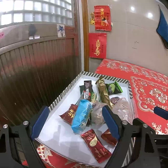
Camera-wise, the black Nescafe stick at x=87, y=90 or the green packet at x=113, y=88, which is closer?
black Nescafe stick
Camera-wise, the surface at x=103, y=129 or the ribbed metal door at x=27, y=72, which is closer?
surface at x=103, y=129
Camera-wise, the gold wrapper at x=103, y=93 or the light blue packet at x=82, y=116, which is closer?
light blue packet
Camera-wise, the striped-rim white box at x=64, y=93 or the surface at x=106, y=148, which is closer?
surface at x=106, y=148
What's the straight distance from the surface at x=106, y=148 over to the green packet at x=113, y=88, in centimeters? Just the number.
20.4
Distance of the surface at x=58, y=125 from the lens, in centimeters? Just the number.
18.0
